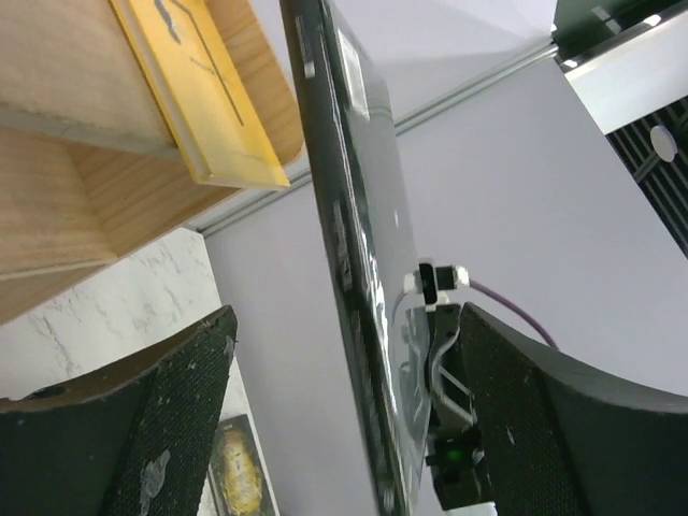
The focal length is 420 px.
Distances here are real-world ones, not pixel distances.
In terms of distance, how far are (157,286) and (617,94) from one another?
5.603 ft

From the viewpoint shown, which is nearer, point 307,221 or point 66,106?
point 66,106

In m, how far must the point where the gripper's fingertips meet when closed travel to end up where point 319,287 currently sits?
0.849

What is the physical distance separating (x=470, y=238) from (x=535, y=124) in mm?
283

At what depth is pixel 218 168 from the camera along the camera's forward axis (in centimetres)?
28.5

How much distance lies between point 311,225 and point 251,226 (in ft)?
0.552

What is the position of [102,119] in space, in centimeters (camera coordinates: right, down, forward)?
(-12.8, -7.2, 21.5)

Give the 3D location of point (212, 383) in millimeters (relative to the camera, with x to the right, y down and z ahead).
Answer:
(-40, 36, 122)

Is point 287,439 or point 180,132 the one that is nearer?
point 180,132

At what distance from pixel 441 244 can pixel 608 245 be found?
1.062 feet

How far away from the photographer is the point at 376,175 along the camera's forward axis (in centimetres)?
21.4

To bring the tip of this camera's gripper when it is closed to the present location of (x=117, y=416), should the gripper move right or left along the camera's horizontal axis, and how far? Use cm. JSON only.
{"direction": "left", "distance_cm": 3.9}

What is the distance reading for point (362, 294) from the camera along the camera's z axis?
0.160 m

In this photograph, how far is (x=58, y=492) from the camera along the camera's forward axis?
6.2cm

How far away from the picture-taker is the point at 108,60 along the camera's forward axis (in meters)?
0.242

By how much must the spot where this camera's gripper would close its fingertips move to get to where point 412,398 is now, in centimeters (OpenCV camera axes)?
(3.3, 5.2, 6.4)

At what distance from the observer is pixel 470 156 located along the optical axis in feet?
3.058

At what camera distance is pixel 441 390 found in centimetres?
29.2

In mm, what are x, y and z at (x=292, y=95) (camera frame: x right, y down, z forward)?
(-57, -165, 422)

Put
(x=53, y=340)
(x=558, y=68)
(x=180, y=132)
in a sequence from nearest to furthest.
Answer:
(x=180, y=132)
(x=53, y=340)
(x=558, y=68)

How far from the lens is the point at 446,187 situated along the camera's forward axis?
93.8cm

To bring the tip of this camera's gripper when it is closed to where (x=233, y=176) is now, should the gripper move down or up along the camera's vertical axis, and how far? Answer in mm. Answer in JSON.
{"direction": "up", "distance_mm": 78}

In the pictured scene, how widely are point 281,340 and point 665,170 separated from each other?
2.689 m

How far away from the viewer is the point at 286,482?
3.062ft

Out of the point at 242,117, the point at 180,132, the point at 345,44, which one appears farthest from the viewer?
the point at 242,117

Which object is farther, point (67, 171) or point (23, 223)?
point (67, 171)

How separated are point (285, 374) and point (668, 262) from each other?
2.672 ft
